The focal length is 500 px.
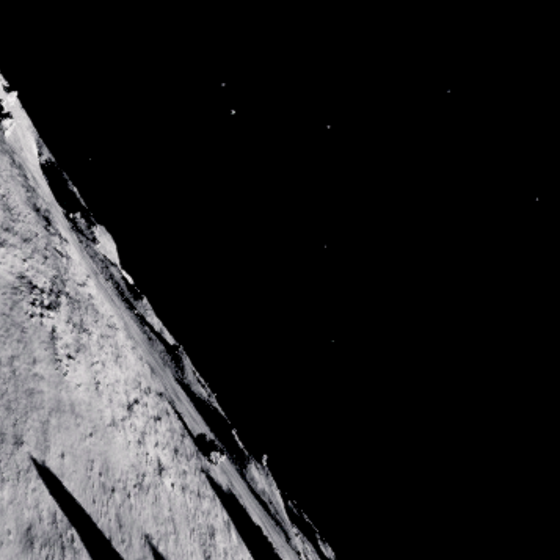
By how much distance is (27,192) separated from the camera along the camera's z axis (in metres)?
26.2

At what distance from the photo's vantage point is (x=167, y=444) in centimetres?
2636

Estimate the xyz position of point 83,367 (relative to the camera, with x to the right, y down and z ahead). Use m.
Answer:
(-7.76, 3.43, 18.51)

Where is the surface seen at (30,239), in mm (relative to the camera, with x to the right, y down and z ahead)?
(-10662, -1715, 19928)

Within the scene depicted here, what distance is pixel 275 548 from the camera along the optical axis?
171 ft

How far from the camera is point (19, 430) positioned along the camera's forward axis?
11241 mm

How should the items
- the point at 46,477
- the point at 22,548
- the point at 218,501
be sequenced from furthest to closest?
the point at 218,501
the point at 46,477
the point at 22,548

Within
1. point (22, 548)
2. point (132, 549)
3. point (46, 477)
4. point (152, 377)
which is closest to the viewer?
point (22, 548)

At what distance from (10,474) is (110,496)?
569cm

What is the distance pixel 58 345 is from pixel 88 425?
3106mm

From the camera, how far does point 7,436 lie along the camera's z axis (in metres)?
10.5

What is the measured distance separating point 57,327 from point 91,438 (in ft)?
15.1

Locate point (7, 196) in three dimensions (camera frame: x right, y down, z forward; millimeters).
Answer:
(-11753, -3537, 20016)

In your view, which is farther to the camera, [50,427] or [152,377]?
[152,377]

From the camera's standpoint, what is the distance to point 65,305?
807 inches

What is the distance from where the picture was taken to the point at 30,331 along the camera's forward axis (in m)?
15.0

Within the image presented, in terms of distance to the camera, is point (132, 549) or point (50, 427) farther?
point (132, 549)

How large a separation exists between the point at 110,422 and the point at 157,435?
7312 millimetres

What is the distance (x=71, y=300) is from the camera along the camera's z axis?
22049mm

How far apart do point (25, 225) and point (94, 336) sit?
5.97 metres

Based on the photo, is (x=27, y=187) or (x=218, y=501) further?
(x=218, y=501)

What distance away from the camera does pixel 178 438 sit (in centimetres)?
3033

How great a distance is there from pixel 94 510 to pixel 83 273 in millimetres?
20068
